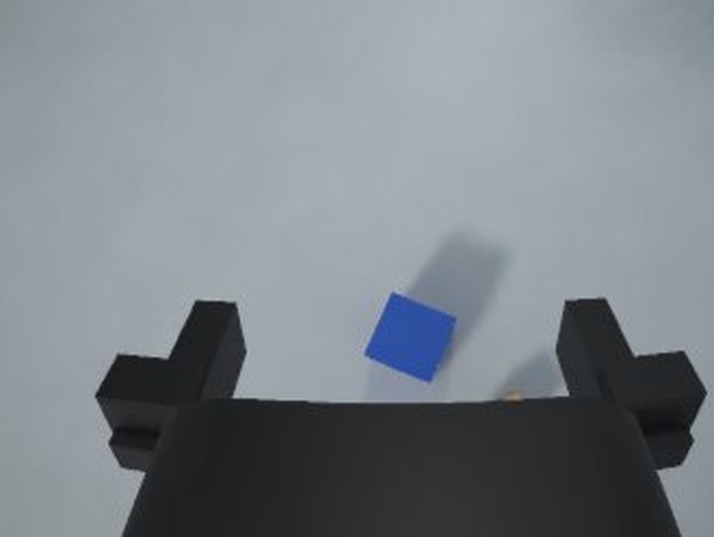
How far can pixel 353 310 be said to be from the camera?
350 millimetres

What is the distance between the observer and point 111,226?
38.9cm

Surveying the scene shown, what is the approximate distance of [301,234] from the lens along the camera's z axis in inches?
14.42

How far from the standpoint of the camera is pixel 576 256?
336 millimetres

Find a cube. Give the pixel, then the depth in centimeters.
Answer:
(410, 338), 30.3 centimeters

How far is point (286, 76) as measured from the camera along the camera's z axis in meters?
0.40

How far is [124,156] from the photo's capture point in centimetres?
40.1

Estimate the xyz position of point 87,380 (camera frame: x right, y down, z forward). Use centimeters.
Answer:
(-19.0, 8.4, 36.5)

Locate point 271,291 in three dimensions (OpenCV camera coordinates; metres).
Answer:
(-0.055, 0.015, 0.361)

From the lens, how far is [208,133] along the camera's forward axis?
39.4 centimetres

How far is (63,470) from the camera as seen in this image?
352 millimetres
